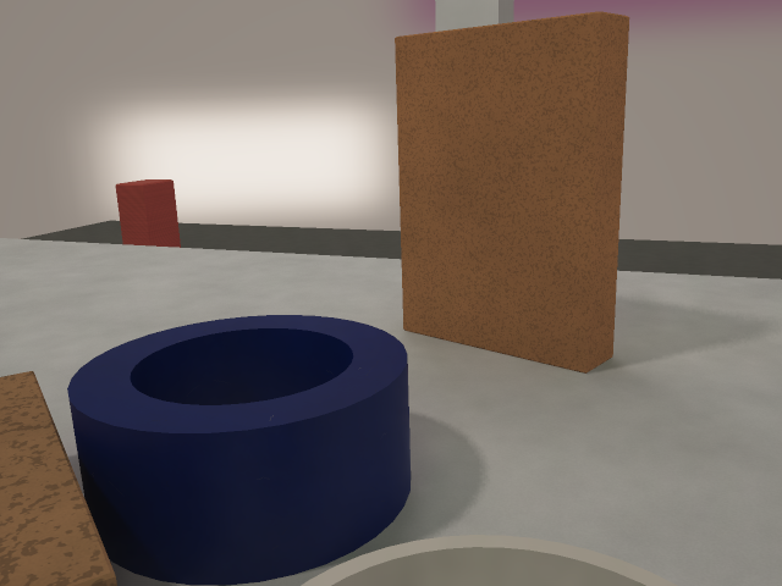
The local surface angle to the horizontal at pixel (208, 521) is 90 degrees.
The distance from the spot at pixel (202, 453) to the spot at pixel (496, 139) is 23.1 cm.
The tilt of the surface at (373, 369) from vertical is 90 degrees.
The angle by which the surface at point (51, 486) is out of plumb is 90 degrees.
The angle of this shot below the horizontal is 15 degrees.
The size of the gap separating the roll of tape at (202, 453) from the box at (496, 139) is 11.5 cm.
